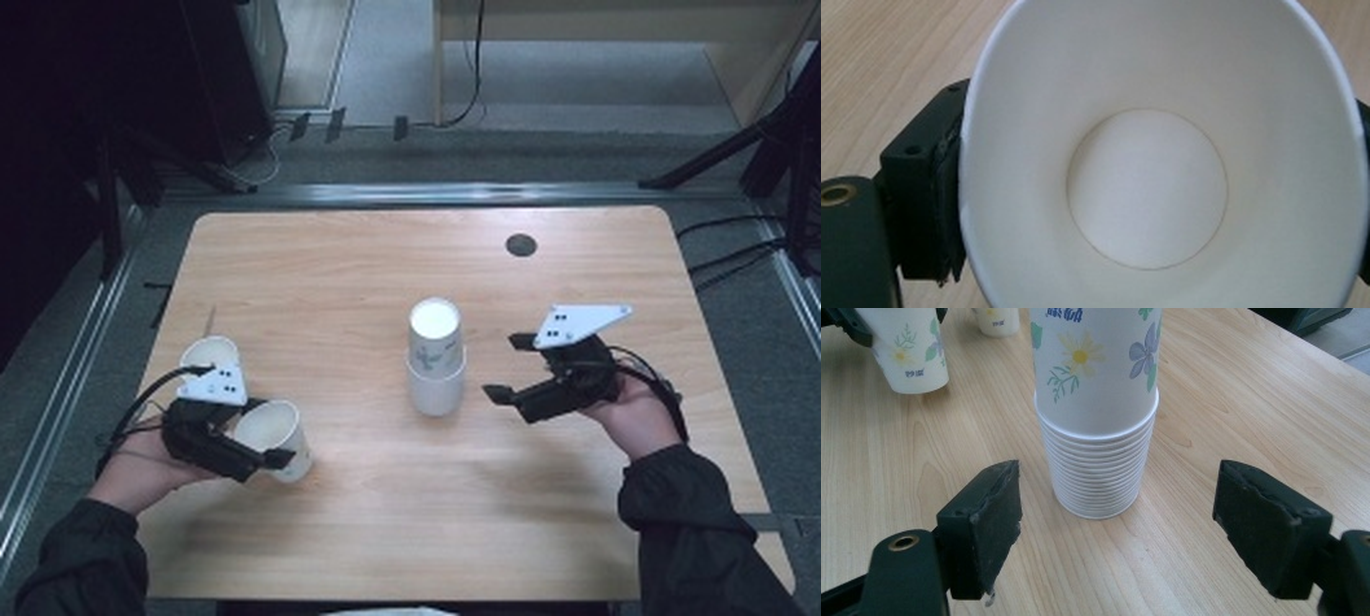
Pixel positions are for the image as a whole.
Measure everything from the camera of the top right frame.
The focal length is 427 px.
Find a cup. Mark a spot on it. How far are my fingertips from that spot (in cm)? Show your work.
Where the fingertips would meet: pixel (1131, 106), depth ≈ 11.2 cm
Cup: pixel (1163, 148), depth ≈ 12.7 cm
Forward = object depth - fingertip depth = 12.7 - 11.2 = 1.5 cm
Right of the fingertips ≈ 1.1 cm
Down from the fingertips ≈ 1.3 cm
Distance = √(forward² + right² + down²) = √(1.5² + 1.1² + 1.3²) = 2.3 cm
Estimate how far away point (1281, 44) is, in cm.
7.8
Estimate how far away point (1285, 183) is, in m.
0.09
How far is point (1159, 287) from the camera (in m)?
0.10
